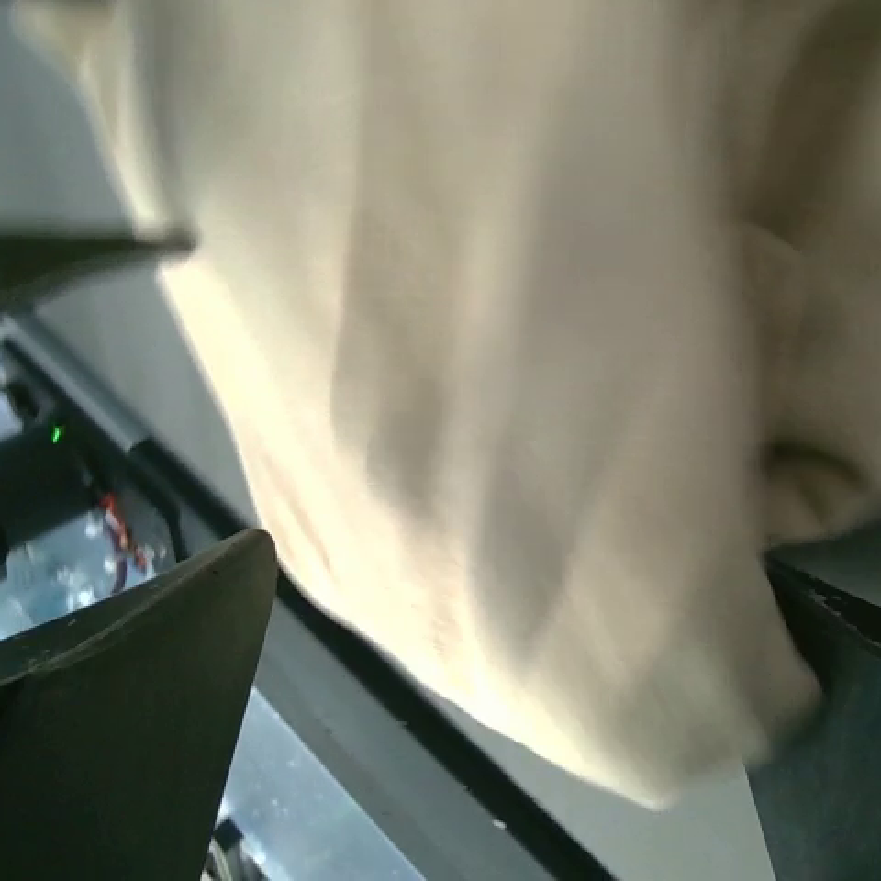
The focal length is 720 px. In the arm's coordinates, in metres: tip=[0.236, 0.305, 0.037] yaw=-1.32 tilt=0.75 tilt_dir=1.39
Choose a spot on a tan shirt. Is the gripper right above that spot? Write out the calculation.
Tan shirt: pixel (573, 301)
Spot straight below the gripper: (488, 544)
Offset right in the image ≈ 0.018 m
Offset up in the image ≈ 0.058 m
Image right, in the arm's axes = (cos(yaw), sin(yaw)) = (cos(-1.32), sin(-1.32)) = (0.248, -0.969)
Image up, in the arm's axes = (-sin(yaw), cos(yaw)) = (0.969, 0.248)
Move = offset right × image right + offset up × image up = 0.018 × (0.248, -0.969) + 0.058 × (0.969, 0.248) = (0.061, -0.003) m
New position = tip + move = (0.236, 0.305) + (0.061, -0.003) = (0.297, 0.302) m
Length of the move = √(0.061² + (-0.003)²) = 0.061 m
Lined up (within 0.02 m)? 0.061 ≥ 0.02, so no
